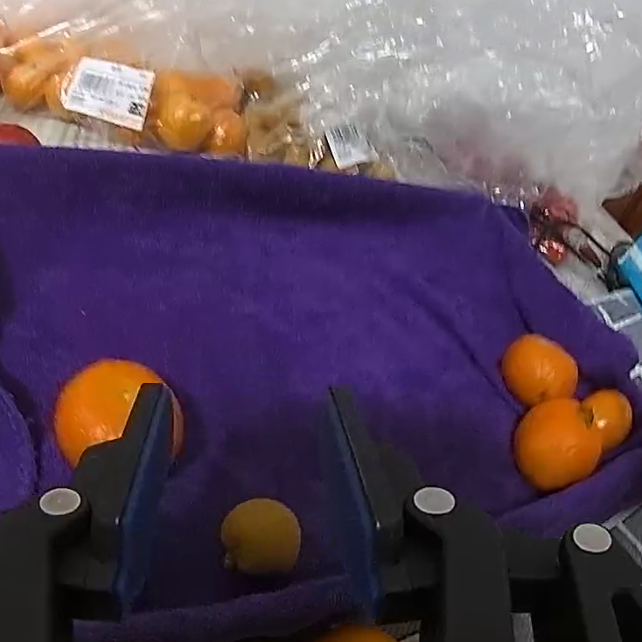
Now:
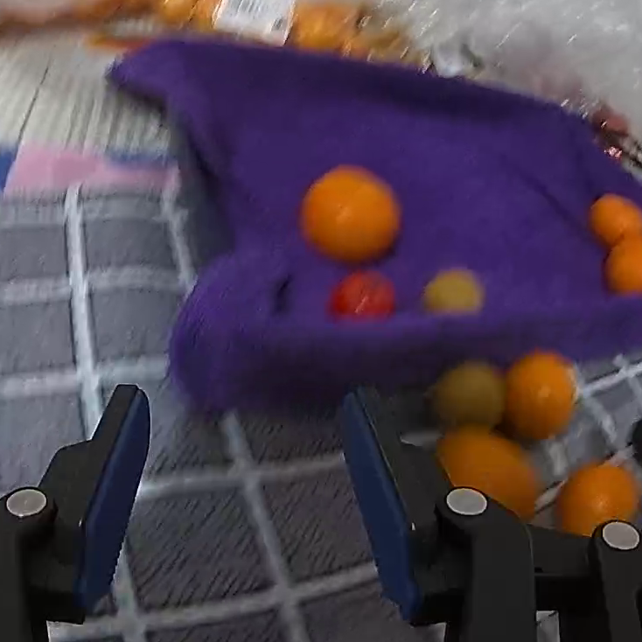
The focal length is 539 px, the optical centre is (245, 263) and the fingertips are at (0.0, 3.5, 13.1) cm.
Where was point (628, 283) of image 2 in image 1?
[543, 467]
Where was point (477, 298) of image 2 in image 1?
[291, 540]
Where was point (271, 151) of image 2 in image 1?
[67, 301]
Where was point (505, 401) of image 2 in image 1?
out of view
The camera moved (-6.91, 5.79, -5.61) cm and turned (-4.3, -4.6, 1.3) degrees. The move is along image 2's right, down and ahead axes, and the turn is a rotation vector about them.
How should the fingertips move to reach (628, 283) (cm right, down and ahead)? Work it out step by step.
Same point in image 1: (543, 467)
Lens distortion: too large to triangulate
Estimated depth ≈ 24.6 cm
Right of the camera ≈ 21.4 cm
Down from the camera ≈ 1.1 cm
From the fingertips = (right, down, depth) - fingertips = (21.4, 1.1, 24.6) - (0.0, 3.5, 13.1) = (21.4, -2.4, 11.5) cm
Between the fingers? no
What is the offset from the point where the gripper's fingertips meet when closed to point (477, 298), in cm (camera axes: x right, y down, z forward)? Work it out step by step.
Same point in image 1: (291, 540)
Lens distortion: too large to triangulate
Estimated depth ≈ 19.9 cm
Right of the camera ≈ 9.1 cm
Down from the camera ≈ 1.4 cm
From the fingertips = (right, down, depth) - fingertips = (9.1, 1.4, 19.9) - (0.0, 3.5, 13.1) = (9.1, -2.1, 6.8) cm
Between the fingers? no
